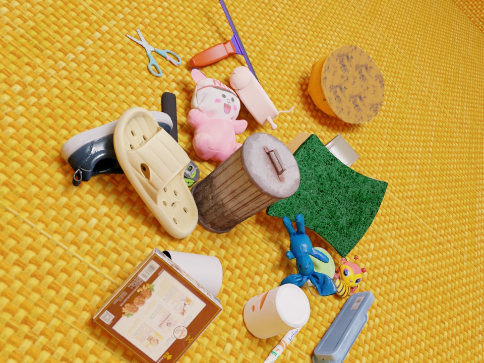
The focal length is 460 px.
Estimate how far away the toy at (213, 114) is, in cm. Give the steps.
Opposite edges: (214, 78), (207, 160)
Real size across the line of sight: about 18.0 cm
Apparent size = sqrt((214 - 207)^2 + (160 - 78)^2) = 82 px
Distance = focal length * real size / apparent size = 460 * 18.0 / 82 = 101.0 cm
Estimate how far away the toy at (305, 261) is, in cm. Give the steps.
Opposite edges: (301, 214), (301, 287)
Real size across the line of sight: about 15.1 cm
Apparent size = 287 - 214 = 73 px
Distance = focal length * real size / apparent size = 460 * 15.1 / 73 = 95.2 cm
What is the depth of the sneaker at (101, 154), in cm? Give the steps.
Opposite edges: (63, 159), (172, 121)
Real size across the line of sight: about 21.2 cm
Apparent size = sqrt((172 - 63)^2 + (159 - 121)^2) = 115 px
Distance = focal length * real size / apparent size = 460 * 21.2 / 115 = 84.8 cm
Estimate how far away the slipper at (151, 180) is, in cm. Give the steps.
Opposite edges: (121, 115), (196, 225)
Real size across the line of sight: about 23.8 cm
Apparent size = sqrt((196 - 121)^2 + (225 - 115)^2) = 133 px
Distance = focal length * real size / apparent size = 460 * 23.8 / 133 = 82.3 cm
